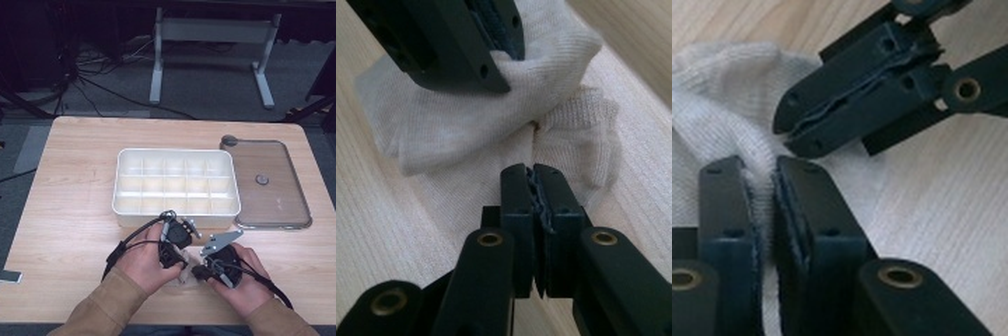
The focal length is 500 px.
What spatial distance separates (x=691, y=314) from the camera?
57mm

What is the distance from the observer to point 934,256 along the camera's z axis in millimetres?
167

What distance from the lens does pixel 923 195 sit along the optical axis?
0.167 metres

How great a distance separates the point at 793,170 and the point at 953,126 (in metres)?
0.093

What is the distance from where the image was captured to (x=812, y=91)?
0.124 metres

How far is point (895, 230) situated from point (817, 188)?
81mm

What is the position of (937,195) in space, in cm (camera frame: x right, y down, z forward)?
(2.9, 0.9, 16.9)

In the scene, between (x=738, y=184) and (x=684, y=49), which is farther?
(x=684, y=49)

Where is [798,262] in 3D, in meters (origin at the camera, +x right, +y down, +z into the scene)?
(-0.006, 0.014, 0.075)

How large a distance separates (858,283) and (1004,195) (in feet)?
0.398

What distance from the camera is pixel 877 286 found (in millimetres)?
66

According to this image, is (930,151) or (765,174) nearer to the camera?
(765,174)

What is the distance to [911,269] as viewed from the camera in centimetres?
7.1

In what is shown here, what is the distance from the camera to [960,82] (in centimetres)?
10.9

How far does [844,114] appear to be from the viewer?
0.398 feet

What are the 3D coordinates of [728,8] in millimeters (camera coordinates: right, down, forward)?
(-33, -47, 148)

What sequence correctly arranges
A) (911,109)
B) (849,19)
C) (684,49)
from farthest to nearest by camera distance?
(849,19)
(684,49)
(911,109)

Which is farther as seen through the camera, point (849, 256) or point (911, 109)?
point (911, 109)

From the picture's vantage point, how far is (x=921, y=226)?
0.166 meters

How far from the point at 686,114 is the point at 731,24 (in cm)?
5.9

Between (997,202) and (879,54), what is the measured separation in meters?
0.084

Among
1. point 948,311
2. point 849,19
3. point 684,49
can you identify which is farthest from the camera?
point 849,19
